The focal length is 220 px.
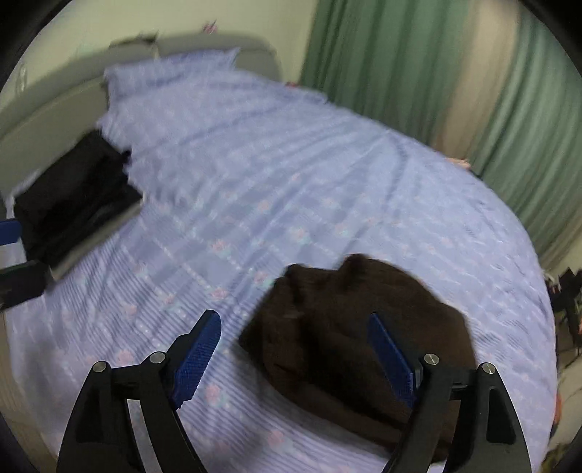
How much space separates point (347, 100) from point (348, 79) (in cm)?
21.5

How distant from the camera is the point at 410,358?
0.070 metres

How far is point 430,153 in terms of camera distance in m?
0.860

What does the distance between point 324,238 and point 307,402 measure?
235 millimetres

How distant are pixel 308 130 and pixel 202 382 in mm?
723

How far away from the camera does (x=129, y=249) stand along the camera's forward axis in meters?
0.280

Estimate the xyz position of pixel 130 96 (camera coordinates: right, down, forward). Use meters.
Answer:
(-0.644, -0.598, 0.543)

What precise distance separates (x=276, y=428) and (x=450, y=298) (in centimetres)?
32.8

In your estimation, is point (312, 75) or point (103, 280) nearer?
point (103, 280)

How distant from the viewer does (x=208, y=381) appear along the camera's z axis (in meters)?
0.190

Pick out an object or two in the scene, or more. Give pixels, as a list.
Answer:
- brown pants [349, 328]

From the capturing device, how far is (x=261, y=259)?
0.990ft

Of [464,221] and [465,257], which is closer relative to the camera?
[465,257]

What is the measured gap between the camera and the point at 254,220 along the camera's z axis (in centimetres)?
34.5

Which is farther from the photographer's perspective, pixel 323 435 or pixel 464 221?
pixel 464 221

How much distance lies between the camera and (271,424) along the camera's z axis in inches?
6.76

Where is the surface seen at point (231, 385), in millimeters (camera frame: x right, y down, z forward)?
(-64, 138, 191)

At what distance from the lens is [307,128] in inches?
26.43
